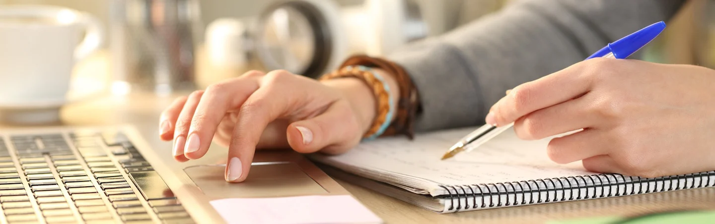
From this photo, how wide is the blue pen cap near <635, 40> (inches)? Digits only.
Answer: 0.4
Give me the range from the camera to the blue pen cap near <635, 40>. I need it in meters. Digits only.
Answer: 0.605
